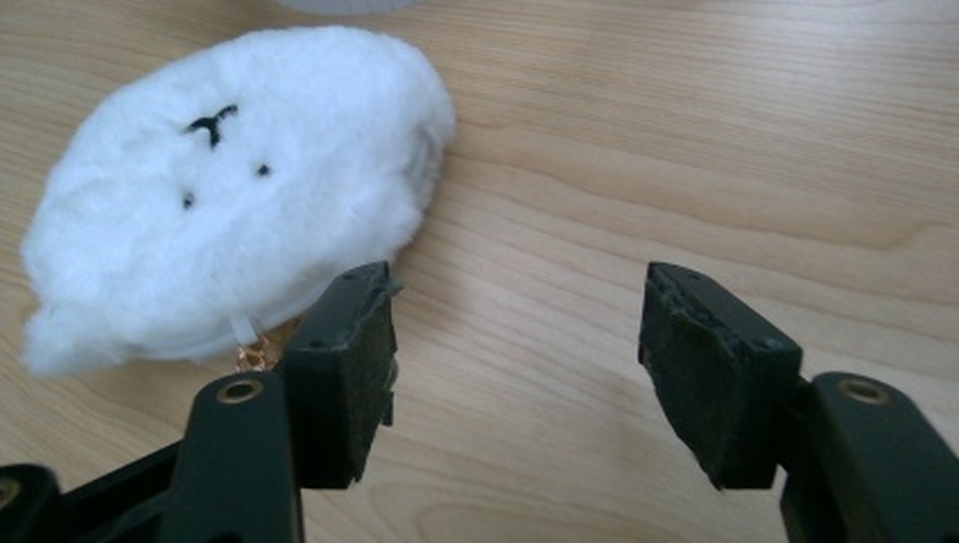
Q: Do you know how wide the fluffy white pouch seen at (245, 175) is? I need it in centimetres. Answer in JSON.
A: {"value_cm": 13.8}
Q: What is the depth value of the fluffy white pouch seen at (245, 175)? I need it in centimetres. Answer in JSON.
A: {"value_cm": 15.1}
